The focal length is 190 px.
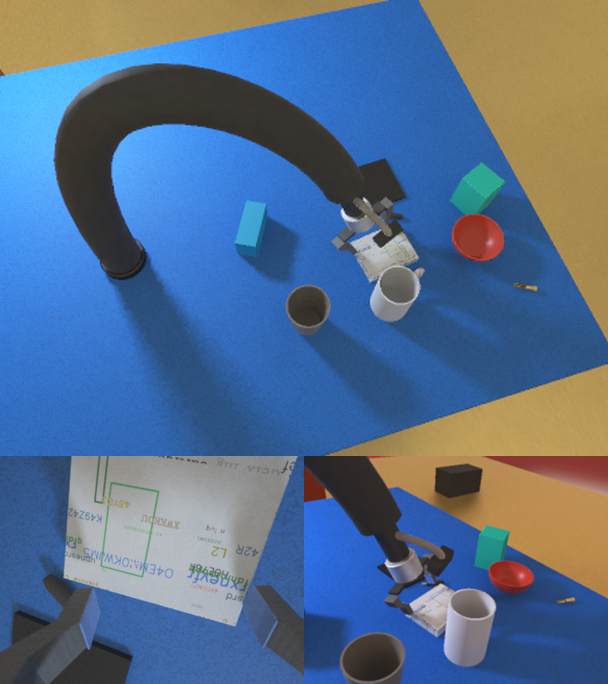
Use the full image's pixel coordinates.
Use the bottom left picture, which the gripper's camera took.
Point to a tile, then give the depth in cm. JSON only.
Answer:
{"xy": [86, 664], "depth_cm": 16.1}

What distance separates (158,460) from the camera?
0.323 feet

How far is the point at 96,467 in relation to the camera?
106 millimetres

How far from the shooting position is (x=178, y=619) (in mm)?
139

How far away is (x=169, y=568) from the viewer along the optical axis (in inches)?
4.36

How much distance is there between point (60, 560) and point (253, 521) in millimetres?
133

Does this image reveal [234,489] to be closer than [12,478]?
Yes

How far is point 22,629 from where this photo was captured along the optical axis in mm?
168

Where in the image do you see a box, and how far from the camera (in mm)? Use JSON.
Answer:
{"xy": [173, 526], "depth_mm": 105}

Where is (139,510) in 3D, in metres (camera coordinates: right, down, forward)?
(-0.007, -0.033, 0.107)

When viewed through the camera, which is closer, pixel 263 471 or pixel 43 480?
pixel 263 471

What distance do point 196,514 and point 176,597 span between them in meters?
0.048

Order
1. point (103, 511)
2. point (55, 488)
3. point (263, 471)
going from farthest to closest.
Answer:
point (55, 488) → point (103, 511) → point (263, 471)

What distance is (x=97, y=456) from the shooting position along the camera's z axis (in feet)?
0.343

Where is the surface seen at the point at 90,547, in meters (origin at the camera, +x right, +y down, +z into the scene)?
(-0.038, -0.014, 0.119)

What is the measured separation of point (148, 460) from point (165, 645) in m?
0.123

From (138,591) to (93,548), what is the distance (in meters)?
0.038

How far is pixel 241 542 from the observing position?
99 mm

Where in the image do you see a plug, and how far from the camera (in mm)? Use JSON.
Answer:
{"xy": [57, 589], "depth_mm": 143}

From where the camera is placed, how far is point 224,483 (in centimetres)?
9.4
